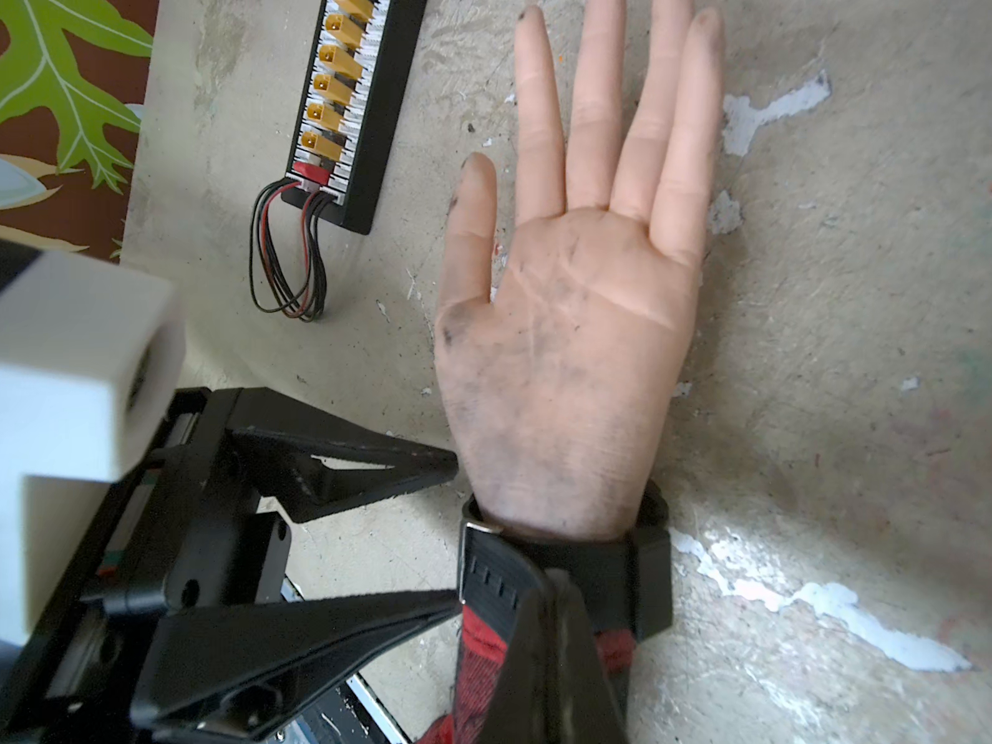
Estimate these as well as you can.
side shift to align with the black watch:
Right 0.019 metres
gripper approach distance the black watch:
0.018 metres
